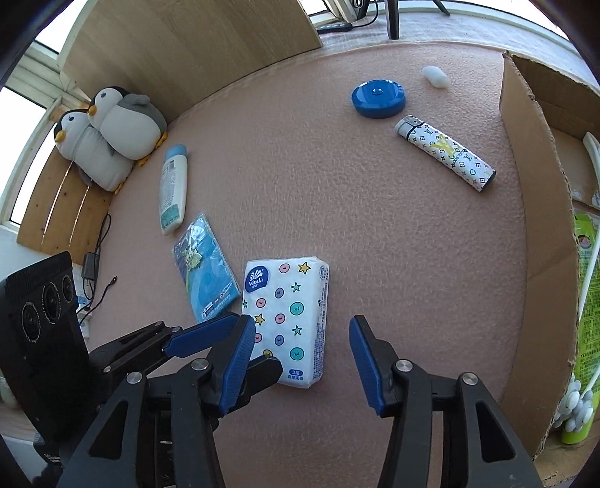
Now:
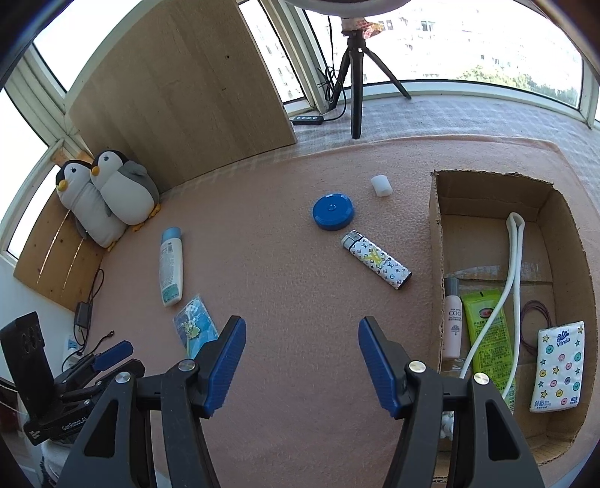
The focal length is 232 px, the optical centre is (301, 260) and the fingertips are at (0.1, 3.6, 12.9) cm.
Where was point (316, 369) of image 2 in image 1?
[367, 306]
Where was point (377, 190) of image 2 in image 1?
[432, 79]
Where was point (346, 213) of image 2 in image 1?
[397, 98]
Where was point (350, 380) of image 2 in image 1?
[419, 325]
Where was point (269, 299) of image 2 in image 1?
[296, 205]
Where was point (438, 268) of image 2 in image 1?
[552, 160]
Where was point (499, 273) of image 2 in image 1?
[584, 196]
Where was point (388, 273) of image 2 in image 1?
[466, 168]
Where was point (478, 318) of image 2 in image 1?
[579, 247]
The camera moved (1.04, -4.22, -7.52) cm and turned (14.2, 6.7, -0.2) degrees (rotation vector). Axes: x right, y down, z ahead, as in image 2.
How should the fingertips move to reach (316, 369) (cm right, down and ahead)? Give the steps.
In image 1: (367, 306)
Lens distortion: small
Corrected for the turn = (367, 306) rotated by (-14.2, -6.7, 0.2) degrees = (342, 368)
Disparity in x = 342 − 316 = 26 px
Pixels from centre = 342 − 301 = 41 px
Depth = (focal length × move right − pixels from centre × move ahead) ÷ disparity = (232 × 1.04 − 41 × (-7.52)) ÷ 26 = (241.28 − (-308.32)) ÷ 26 = 549.6 ÷ 26 = 21.1 cm
Right of the camera ≈ 1.5 cm
Down from the camera ≈ 10.7 cm
From the fingertips = (right, down, depth) − fingertips = (1.5, 10.7, 21.1) − (0.1, 3.6, 12.9) = (1.4, 7.1, 8.2) cm
Is that point where the fingertips would close? no
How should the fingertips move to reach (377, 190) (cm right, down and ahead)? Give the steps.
In image 1: (432, 79)
Lens distortion: too large to triangulate
Estimated depth ≈ 26.8 cm
Right of the camera ≈ 9.5 cm
Down from the camera ≈ -8.7 cm
From the fingertips = (right, down, depth) − fingertips = (9.5, -8.7, 26.8) − (0.1, 3.6, 12.9) = (9.4, -12.3, 13.9) cm
Is that point where the fingertips would close? no
